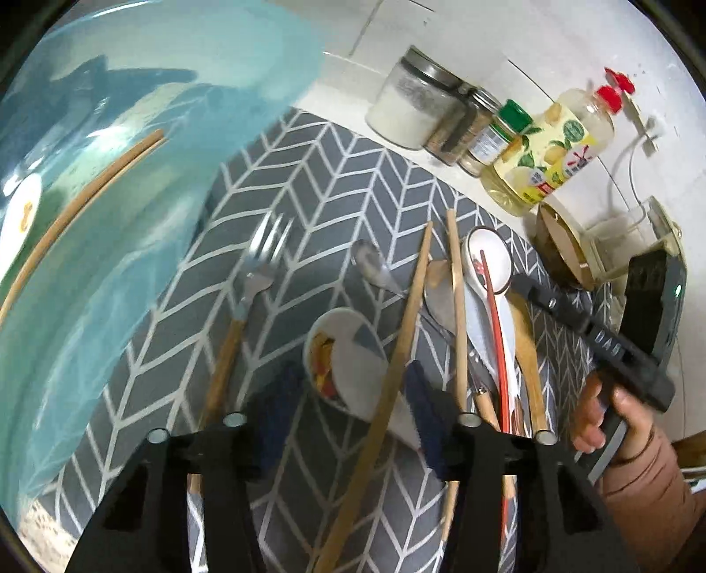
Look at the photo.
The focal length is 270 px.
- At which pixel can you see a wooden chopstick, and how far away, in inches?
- 397,352, 5.8 inches
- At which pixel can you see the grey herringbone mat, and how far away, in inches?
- 335,176, 7.6 inches
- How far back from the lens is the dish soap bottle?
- Around 7.9 inches.
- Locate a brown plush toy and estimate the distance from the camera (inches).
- I don't see any brown plush toy in this image.
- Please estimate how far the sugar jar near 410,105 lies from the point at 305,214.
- Around 6.6 inches.
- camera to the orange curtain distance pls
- This image doesn't seem to have an orange curtain in it.
